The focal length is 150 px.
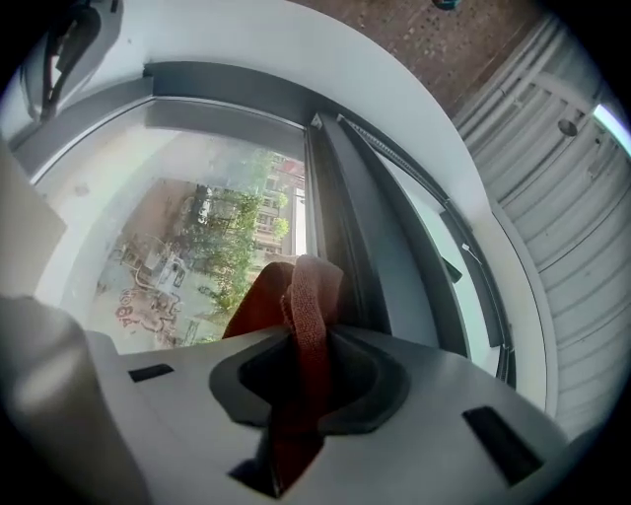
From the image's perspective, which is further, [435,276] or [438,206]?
[438,206]

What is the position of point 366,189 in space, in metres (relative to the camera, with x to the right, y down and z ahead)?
(0.060, -0.068, 0.162)

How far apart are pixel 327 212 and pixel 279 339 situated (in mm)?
146

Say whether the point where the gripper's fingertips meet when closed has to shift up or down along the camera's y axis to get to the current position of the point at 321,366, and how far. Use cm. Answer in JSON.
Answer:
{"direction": "down", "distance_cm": 2.1}

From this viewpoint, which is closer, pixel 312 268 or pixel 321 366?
pixel 321 366

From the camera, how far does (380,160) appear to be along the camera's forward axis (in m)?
0.203

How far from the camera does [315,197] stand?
21.6 centimetres

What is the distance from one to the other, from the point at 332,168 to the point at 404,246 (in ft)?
0.464

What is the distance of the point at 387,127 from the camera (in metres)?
0.454

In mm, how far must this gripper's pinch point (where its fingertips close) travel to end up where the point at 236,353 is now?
58

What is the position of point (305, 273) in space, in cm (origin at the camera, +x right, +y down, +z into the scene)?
(-0.7, 1.8, 10.5)

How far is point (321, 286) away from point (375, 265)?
0.042 metres

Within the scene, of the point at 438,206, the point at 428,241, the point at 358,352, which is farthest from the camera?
the point at 438,206

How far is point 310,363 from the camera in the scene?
0.079m

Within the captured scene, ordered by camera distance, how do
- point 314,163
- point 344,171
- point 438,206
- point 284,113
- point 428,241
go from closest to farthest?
point 428,241 → point 344,171 → point 314,163 → point 284,113 → point 438,206

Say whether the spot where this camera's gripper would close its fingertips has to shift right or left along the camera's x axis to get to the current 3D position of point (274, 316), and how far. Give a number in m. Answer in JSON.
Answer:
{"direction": "left", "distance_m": 0.024}

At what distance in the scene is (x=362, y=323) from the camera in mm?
112

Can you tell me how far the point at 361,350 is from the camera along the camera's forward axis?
6.3 cm

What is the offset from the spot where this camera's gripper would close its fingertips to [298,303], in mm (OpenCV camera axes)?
(-4, -16, -10)

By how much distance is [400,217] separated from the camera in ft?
0.493

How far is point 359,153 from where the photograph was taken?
236 millimetres

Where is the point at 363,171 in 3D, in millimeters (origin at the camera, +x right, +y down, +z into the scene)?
(68, -109, 191)

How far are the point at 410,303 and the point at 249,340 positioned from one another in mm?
110

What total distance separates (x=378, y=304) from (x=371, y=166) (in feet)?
0.684

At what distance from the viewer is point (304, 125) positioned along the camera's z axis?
0.419 m

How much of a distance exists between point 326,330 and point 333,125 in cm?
42.3

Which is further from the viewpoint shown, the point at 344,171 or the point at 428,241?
the point at 344,171
